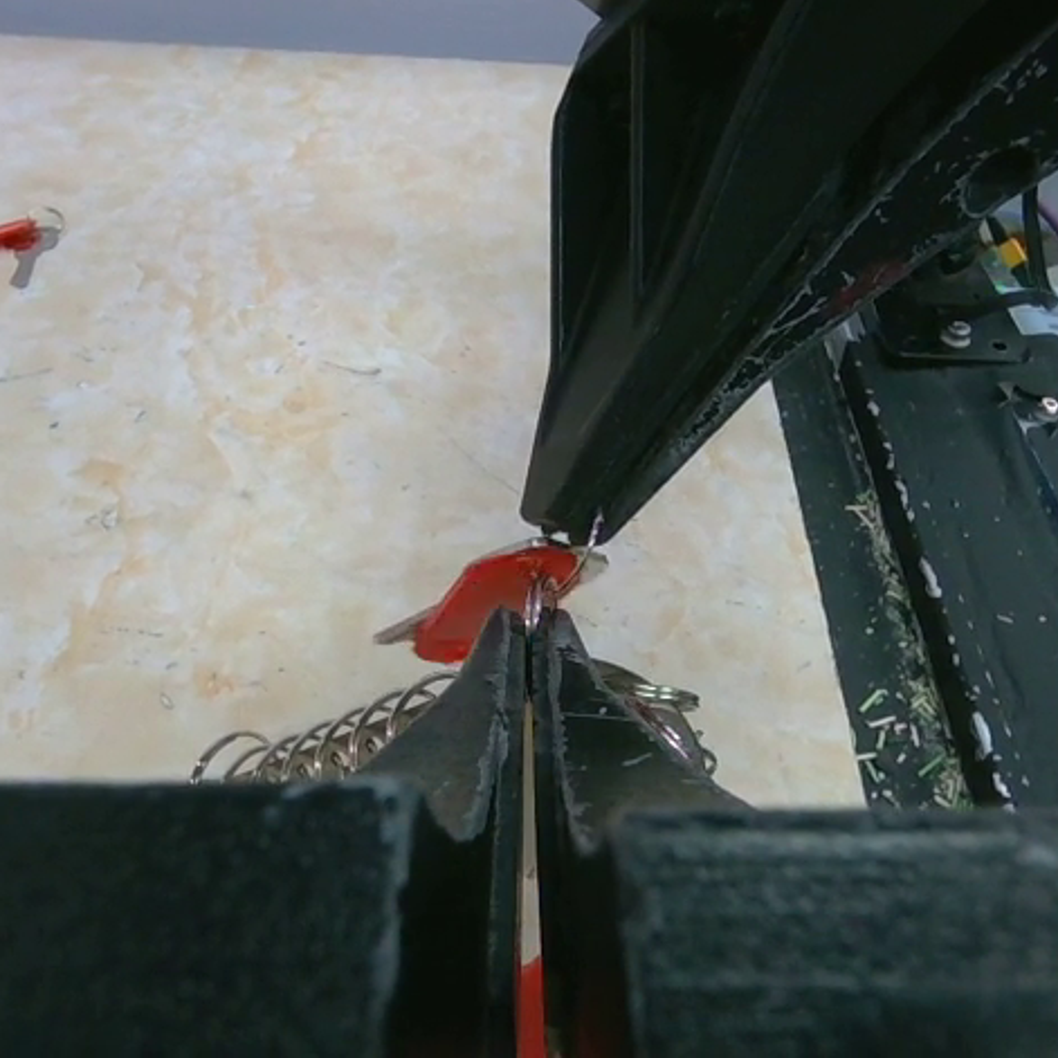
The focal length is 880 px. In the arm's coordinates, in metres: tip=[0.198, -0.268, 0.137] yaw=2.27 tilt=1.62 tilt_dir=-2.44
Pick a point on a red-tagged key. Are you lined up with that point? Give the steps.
Red-tagged key: at (553, 562)
Spot straight below the gripper: (546, 900)
Offset right in the image ≈ 0.004 m
Offset up in the image ≈ 0.007 m
Image right, in the arm's axes = (cos(yaw), sin(yaw)) = (cos(2.27), sin(2.27)) = (-0.644, 0.765)
Image up, in the arm's axes = (-sin(yaw), cos(yaw)) = (-0.765, -0.644)
Move = offset right × image right + offset up × image up = 0.004 × (-0.644, 0.765) + 0.007 × (-0.765, -0.644) = (-0.008, -0.001) m
New position = tip + move = (0.198, -0.268) + (-0.008, -0.001) = (0.190, -0.269) m
Distance to move = √((-0.008)² + (-0.001)²) = 0.008 m
Lined up (within 0.02 m)? 0.008 < 0.02, so yes
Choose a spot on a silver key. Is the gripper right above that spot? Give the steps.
Silver key: at (46, 243)
Spot straight below the gripper: (546, 900)
Offset right in the image ≈ -0.256 m
Offset up in the image ≈ 0.317 m
Image right, in the arm's axes = (cos(yaw), sin(yaw)) = (cos(2.27), sin(2.27)) = (-0.644, 0.765)
Image up, in the arm's axes = (-sin(yaw), cos(yaw)) = (-0.765, -0.644)
Move = offset right × image right + offset up × image up = -0.256 × (-0.644, 0.765) + 0.317 × (-0.765, -0.644) = (-0.078, -0.400) m
New position = tip + move = (0.198, -0.268) + (-0.078, -0.400) = (0.120, -0.668) m
Distance to move = √((-0.078)² + (-0.400)²) = 0.408 m
Lined up (within 0.02 m)? 0.408 ≥ 0.02, so no
